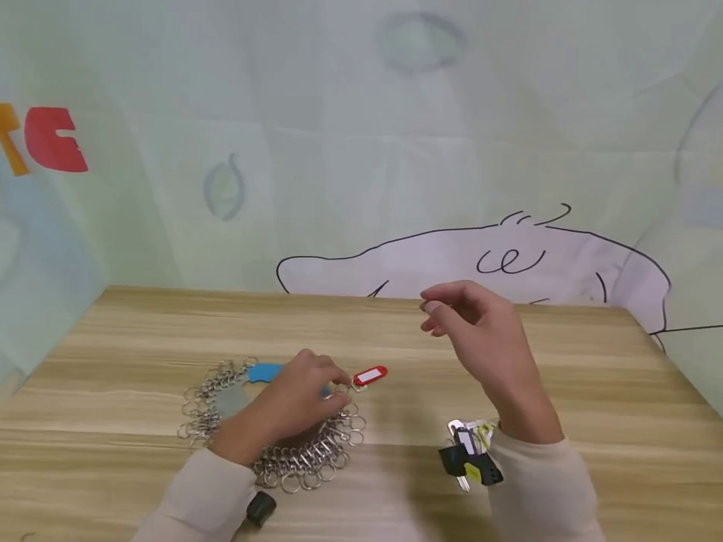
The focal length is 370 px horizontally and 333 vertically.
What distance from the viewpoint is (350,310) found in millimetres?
662

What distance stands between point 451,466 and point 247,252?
458 millimetres

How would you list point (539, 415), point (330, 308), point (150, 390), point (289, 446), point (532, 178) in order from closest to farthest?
point (539, 415) < point (289, 446) < point (150, 390) < point (532, 178) < point (330, 308)

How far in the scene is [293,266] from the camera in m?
0.654

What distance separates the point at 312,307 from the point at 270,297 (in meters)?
0.084

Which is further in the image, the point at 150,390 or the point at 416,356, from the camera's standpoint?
the point at 416,356

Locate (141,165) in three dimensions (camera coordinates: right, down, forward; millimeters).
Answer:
(-322, -171, 518)

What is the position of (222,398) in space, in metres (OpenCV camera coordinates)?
(-0.192, 0.196, 0.498)

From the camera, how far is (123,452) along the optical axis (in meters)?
0.426

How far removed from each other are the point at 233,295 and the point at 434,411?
41.0 centimetres

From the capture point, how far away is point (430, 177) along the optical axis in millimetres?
551

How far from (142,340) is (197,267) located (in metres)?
0.160

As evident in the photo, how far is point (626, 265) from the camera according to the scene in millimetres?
673

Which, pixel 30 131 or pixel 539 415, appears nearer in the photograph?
pixel 539 415

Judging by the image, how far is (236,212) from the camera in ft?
1.881

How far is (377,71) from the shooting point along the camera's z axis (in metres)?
0.470

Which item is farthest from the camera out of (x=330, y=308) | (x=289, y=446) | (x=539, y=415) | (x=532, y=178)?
(x=330, y=308)

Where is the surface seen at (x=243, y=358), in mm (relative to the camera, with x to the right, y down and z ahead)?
(-183, 149, 558)

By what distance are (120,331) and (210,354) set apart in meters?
0.166

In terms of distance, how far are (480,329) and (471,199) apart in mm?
314

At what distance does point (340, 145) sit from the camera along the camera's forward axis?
1.696 ft

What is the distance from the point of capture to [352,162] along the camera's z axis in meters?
0.534

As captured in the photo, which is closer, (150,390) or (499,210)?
(150,390)
